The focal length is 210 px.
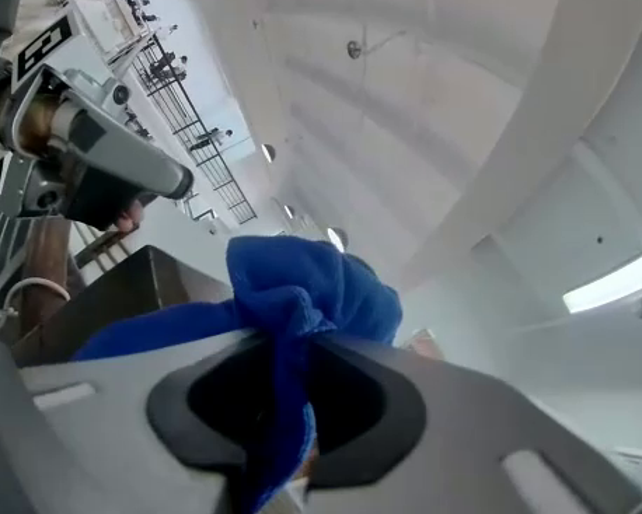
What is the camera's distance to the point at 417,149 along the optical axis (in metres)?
2.63

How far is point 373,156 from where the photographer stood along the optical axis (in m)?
3.53

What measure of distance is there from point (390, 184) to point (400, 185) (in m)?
0.25

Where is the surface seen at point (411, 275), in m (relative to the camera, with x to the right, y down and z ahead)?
(0.744, 0.160, 1.726)

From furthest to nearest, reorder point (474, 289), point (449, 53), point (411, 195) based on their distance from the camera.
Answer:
point (411, 195)
point (474, 289)
point (449, 53)

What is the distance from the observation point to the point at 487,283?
2534 millimetres

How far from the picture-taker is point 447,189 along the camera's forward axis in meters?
2.60

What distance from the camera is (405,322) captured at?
2.64 metres

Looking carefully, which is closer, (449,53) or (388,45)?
(449,53)

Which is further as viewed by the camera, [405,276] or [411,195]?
[411,195]

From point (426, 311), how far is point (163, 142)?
312.58 inches

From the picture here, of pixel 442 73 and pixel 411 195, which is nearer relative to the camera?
pixel 442 73

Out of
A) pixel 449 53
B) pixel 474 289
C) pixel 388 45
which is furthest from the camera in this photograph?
pixel 474 289

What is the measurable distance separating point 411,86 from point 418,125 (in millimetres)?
508

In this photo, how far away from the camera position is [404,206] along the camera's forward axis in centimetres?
363.0

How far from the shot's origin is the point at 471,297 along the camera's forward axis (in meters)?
2.55

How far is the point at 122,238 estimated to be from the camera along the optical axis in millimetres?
2076

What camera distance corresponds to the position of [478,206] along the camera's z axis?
81.6 cm

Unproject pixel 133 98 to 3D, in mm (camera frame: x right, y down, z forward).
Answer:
(-5418, -4519, 3689)

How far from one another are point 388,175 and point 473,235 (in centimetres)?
291.5

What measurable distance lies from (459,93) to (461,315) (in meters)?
2.57

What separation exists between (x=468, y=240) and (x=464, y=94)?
1.78 meters

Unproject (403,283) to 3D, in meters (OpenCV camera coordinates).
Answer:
(0.758, 0.255, 1.950)
